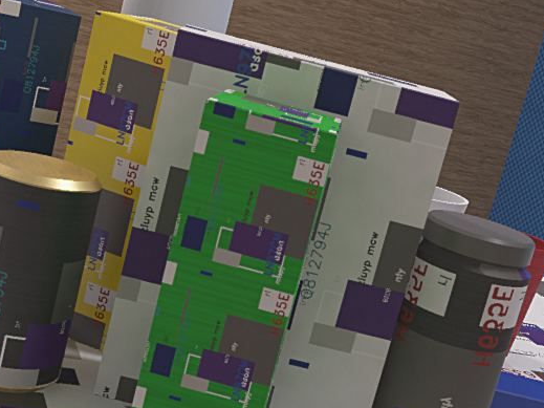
From the viewpoint of this photo, the jar at (449,344) is 63cm away.
The straight-line distance between the jar at (449,344) and the can at (20,271) is 24cm.
Out of the can at (20,271) and point (525,342), the one further from the camera is point (525,342).
